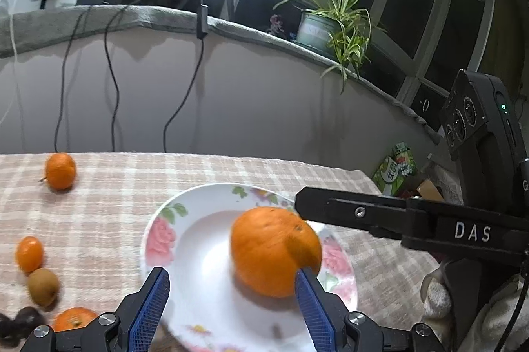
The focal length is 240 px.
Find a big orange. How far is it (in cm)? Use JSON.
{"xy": [272, 242], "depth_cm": 15.4}
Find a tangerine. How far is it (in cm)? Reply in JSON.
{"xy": [61, 165], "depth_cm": 19.1}
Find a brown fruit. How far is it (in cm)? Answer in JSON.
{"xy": [44, 285], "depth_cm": 12.0}
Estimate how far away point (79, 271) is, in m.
0.157
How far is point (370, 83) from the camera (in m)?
0.512
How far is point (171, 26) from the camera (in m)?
0.317
